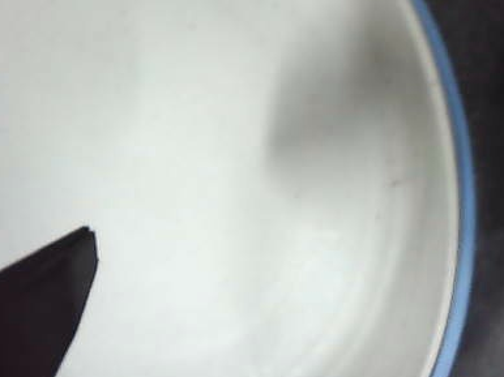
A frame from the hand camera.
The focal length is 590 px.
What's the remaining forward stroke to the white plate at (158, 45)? 0.070 metres more.
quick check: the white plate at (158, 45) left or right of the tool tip Pretty sure it's left.
